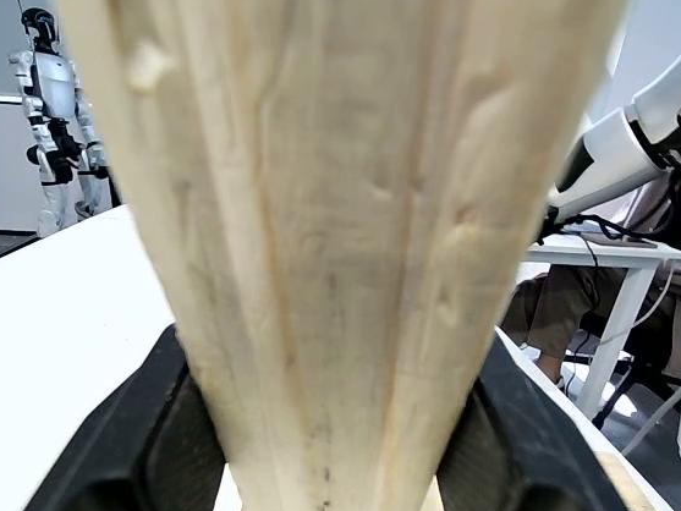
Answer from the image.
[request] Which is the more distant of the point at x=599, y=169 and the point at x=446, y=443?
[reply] The point at x=599, y=169.
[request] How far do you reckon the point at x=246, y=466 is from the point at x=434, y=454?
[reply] 3.6 cm.
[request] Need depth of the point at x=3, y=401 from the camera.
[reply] 26.2 cm.
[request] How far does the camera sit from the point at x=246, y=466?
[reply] 7.0 cm.
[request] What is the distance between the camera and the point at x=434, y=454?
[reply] 6.5 cm.
